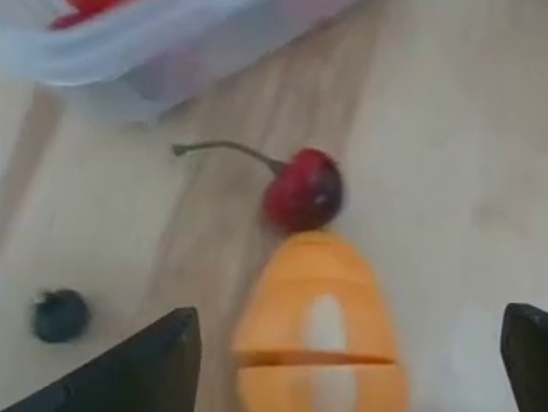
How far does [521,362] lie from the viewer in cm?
9.6

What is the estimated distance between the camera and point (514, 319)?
3.92 inches

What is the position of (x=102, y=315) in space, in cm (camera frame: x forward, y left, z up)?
(16.0, 4.8, -3.1)

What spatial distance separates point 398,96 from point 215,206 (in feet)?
0.23

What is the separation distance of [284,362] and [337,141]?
8.0 centimetres

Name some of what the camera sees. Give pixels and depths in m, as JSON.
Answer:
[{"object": "orange toy vegetable", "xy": [318, 369], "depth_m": 0.125}, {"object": "red cherry", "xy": [306, 189], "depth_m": 0.162}, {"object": "dark berry", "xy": [59, 314], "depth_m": 0.153}]

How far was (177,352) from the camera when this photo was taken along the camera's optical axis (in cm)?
9.0

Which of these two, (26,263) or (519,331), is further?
(26,263)

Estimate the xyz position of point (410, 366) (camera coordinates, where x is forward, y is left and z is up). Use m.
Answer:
(0.158, -0.039, -0.046)

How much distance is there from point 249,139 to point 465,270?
3.08 inches

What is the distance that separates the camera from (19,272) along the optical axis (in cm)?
16.4

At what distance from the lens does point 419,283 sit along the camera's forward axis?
6.56 inches

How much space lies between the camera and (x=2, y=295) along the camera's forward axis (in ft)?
0.53

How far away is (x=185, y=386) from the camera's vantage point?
94 millimetres

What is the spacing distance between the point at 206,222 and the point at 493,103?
0.10 metres

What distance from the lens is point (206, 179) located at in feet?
0.58

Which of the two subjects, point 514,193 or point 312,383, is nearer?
point 312,383
